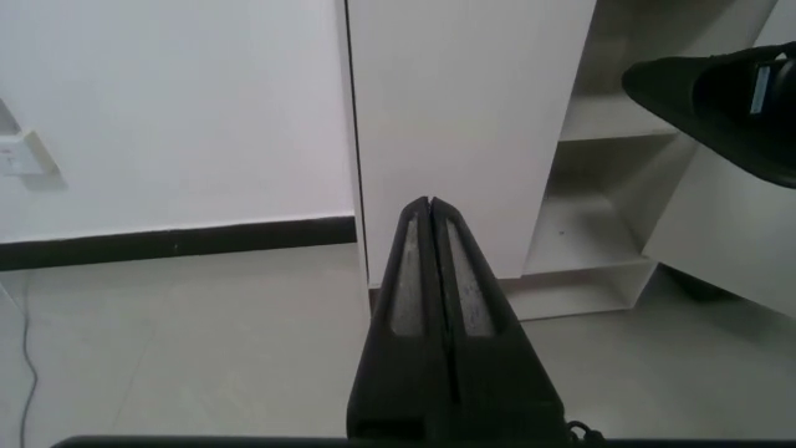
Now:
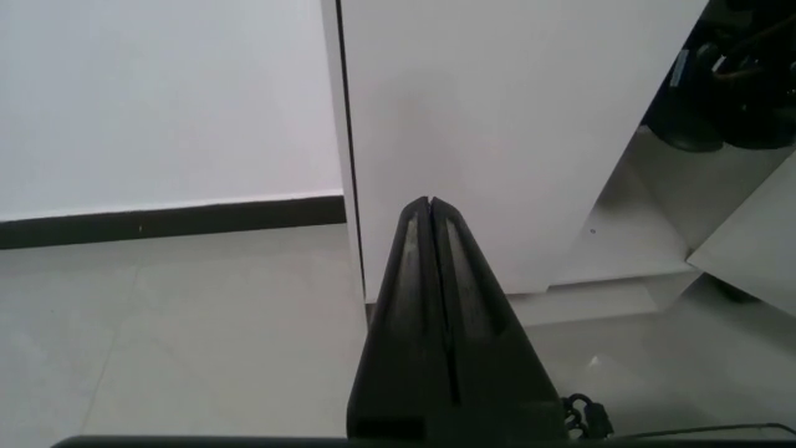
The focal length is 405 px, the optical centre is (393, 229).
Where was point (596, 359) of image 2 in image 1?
[575, 345]
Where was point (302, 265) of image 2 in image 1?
[315, 274]
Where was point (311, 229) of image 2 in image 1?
[322, 246]
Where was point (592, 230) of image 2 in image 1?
[561, 232]
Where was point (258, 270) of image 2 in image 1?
[276, 279]
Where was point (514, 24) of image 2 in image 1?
[464, 51]
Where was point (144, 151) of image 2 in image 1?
[188, 177]
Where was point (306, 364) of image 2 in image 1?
[319, 353]
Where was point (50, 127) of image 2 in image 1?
[117, 158]
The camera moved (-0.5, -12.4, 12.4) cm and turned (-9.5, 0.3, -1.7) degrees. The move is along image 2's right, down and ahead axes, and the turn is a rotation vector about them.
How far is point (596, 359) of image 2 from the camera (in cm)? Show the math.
In image 1: (575, 345)
Lens distortion: small
Without the rotation = (575, 345) rotated by (9.5, -0.3, 1.7) degrees = (564, 280)
Shift in y = 280 - 359 = -79 px
Pixels from centre = 280 - 229 = 51 px
Depth = (focal length * move down - pixels from centre * move ahead) / shift = (405 * (-12.4) - 51 * 12.4) / (-79) = (-5022 - 632.4) / (-79) = -5654.4 / (-79) = 71.6 cm
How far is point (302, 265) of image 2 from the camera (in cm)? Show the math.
In image 1: (315, 274)
Lens distortion: small
Without the rotation = (315, 274) rotated by (9.5, -0.3, 1.7) degrees = (313, 204)
Shift in y = 204 - 265 = -61 px
Pixels from centre = 204 - 229 = -25 px
Depth = (focal length * move down - pixels from centre * move ahead) / shift = (405 * (-12.4) - (-25) * 12.4) / (-61) = (-5022 - (-310)) / (-61) = -4712 / (-61) = 77.2 cm
